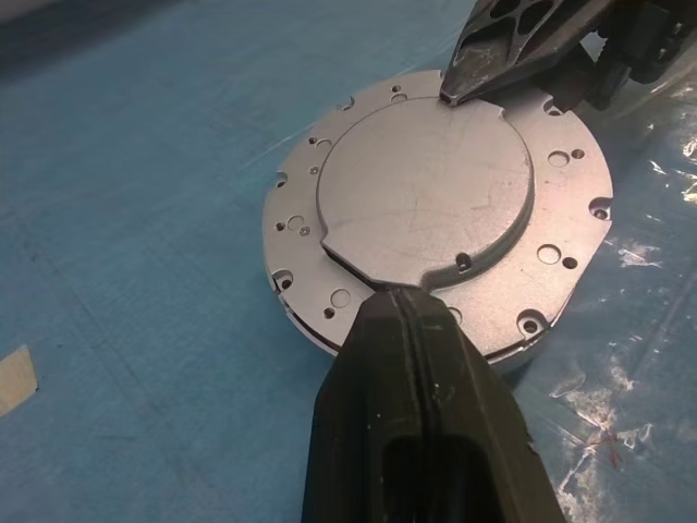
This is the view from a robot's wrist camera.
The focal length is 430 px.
Ranking the spot at column 645, row 94 and the spot at column 384, row 60 by depth, the farther comes out as the spot at column 384, row 60.
The spot at column 137, row 44 appears at a camera distance of 330 mm.
Going straight from the spot at column 137, row 44 to the spot at column 87, row 109 covers 90 mm.
The camera depth at the spot at column 408, row 219 is 110 mm.
The distance between the camera and the spot at column 342, row 19 comes out to 297 mm.
Out of the spot at column 21, row 421 and the spot at column 87, row 109, the one further from the camera is the spot at column 87, row 109.
Measured point to point, the spot at column 384, row 60 and the spot at column 21, row 421 are 242 mm apart.
